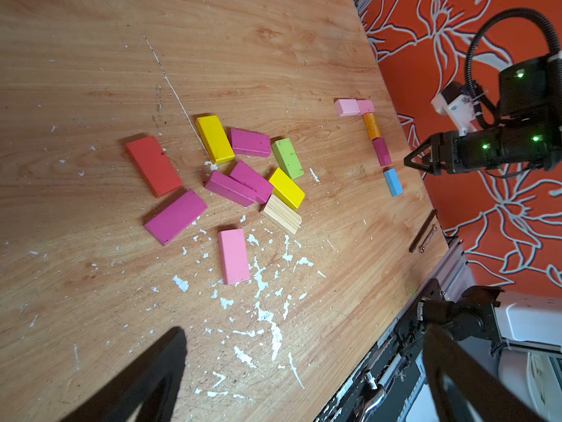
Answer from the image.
Which is closer to where the photo was taken from, the spot at (316,387) or the screw at (423,230)?

the spot at (316,387)

From this vantage point, how far off is the spot at (87,21)?

282 mm

What's the straight distance from the spot at (326,142) over to the screw at (423,230)?

329 mm

Nearer to camera: the spot at (25,114), or the spot at (240,128)?

the spot at (25,114)

Given 190 mm, is the spot at (515,51) nearer the camera than that? Return a boolean.

false

how far is it the spot at (240,128) to the spot at (25,114)

211 mm

